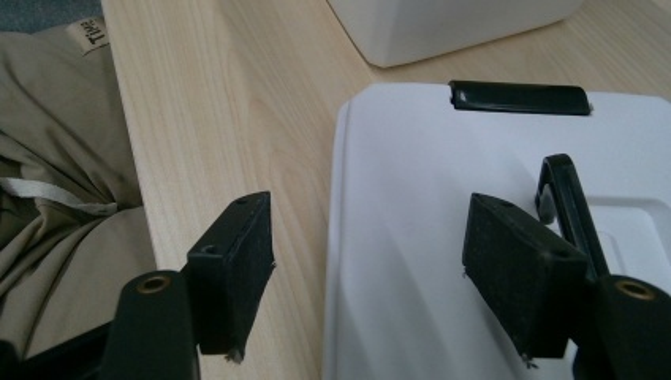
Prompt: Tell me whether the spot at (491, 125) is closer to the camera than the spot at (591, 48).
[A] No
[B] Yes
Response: [B] Yes

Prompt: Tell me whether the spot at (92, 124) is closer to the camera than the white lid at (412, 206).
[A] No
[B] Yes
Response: [A] No

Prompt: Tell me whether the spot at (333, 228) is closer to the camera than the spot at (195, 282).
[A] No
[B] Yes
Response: [A] No

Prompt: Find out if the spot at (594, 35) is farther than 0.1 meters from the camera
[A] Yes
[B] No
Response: [A] Yes

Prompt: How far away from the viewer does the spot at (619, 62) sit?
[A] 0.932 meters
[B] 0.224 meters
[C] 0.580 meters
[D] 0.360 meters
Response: [B] 0.224 meters

